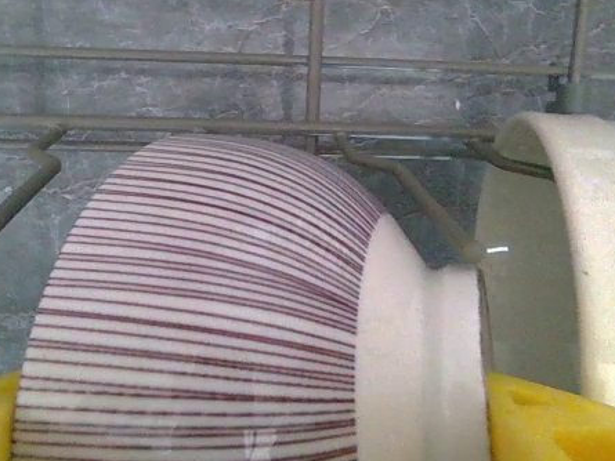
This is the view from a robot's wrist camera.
Between the striped bowl at 216,334 and the surface at 395,199, what's closest to the camera? Format: JSON
Answer: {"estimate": "striped bowl at 216,334"}
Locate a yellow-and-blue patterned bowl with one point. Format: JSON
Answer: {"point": null}
Pick the farther one: the surface at 612,10 or the surface at 202,160. Format: JSON
Answer: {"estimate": "surface at 612,10"}
